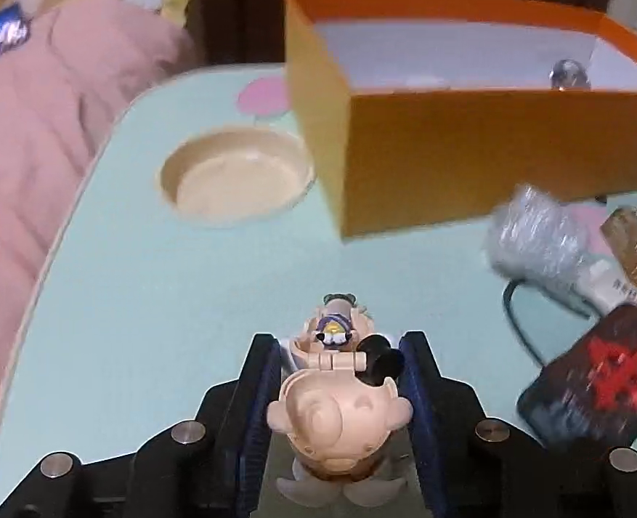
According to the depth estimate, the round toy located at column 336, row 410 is 10 centimetres from the camera.
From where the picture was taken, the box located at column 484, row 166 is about 16 centimetres away.
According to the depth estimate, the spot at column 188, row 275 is 17 centimetres from the camera.
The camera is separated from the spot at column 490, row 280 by 17 centimetres.
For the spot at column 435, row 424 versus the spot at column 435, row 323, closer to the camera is the spot at column 435, row 424.
